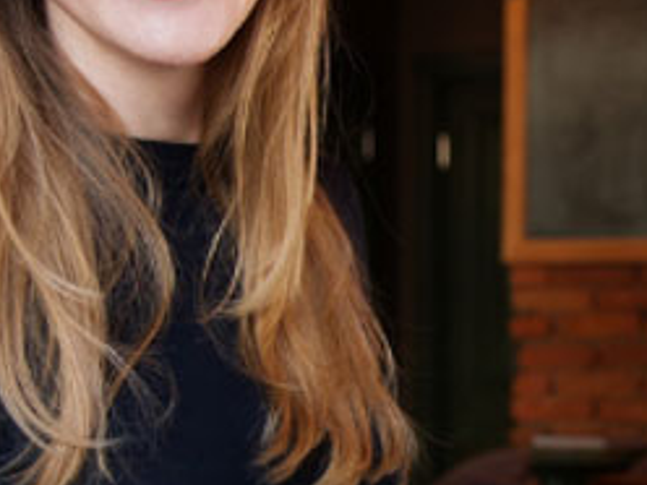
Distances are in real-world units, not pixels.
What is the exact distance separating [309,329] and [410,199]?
28.0ft

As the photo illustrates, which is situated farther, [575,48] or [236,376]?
[575,48]

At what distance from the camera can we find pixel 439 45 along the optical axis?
969cm

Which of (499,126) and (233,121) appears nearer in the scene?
(233,121)

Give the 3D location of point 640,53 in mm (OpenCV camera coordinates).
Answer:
(1077, -642, 6120)

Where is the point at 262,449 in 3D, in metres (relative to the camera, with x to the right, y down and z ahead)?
(-0.03, 0.12, 1.05)

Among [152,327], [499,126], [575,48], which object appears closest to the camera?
[152,327]

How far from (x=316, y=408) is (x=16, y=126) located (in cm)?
24

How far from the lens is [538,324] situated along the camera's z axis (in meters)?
6.31

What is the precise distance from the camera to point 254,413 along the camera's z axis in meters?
1.06

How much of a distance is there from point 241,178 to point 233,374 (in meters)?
0.15

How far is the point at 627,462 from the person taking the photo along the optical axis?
433cm

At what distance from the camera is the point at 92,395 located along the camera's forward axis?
0.98 m

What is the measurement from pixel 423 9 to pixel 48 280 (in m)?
8.87

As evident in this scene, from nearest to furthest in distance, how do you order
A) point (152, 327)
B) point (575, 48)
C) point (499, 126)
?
point (152, 327)
point (575, 48)
point (499, 126)

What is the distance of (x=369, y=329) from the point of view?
4.16 ft

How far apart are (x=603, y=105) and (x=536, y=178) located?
35cm

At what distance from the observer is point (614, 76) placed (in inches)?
243

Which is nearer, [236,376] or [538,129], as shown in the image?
[236,376]

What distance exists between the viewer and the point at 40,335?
1.00 metres

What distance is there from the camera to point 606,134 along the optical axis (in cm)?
619

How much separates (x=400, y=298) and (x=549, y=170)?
3431 mm

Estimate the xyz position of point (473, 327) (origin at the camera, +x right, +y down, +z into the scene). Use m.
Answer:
(0.79, 0.44, 9.52)
